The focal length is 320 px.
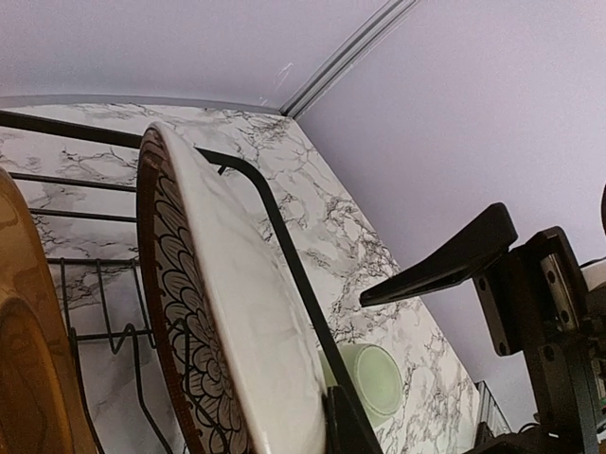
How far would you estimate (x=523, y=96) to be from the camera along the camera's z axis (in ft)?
1.422

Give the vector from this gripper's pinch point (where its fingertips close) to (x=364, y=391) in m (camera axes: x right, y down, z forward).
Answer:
(0.035, 0.050, 0.098)

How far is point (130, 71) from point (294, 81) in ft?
1.095

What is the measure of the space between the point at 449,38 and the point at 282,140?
14.47 inches

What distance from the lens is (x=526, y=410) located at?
0.532m

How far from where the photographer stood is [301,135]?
60.6 centimetres

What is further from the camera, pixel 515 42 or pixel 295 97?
pixel 295 97

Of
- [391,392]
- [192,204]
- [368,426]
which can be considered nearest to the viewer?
[192,204]

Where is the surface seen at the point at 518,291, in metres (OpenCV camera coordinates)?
(0.108, 0.030, 0.139)

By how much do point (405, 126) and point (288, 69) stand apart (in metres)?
0.241

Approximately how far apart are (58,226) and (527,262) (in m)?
0.316

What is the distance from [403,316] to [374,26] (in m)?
0.530

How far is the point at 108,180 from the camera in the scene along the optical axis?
0.848 feet

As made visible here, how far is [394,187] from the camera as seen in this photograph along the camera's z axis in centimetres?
59.4

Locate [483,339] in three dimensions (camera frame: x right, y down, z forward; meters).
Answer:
(0.357, 0.214, 0.563)

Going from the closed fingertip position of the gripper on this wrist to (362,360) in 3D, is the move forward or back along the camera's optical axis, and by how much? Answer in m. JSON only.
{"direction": "forward", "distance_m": 0.113}

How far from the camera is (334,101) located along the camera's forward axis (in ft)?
2.024

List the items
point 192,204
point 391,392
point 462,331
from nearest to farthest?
point 192,204 → point 391,392 → point 462,331

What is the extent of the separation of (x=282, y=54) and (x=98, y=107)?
316 mm

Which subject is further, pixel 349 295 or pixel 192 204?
pixel 349 295

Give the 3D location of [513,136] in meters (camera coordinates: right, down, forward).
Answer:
(0.356, -0.169, 0.460)

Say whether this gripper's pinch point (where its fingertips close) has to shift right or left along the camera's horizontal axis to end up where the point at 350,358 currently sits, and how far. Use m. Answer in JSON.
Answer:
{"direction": "right", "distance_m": 0.028}

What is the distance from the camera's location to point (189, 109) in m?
0.405

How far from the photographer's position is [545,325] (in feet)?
0.393

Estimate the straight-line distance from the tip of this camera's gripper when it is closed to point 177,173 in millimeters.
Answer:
78

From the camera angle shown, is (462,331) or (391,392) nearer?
(391,392)

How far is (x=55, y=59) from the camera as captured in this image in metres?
0.231
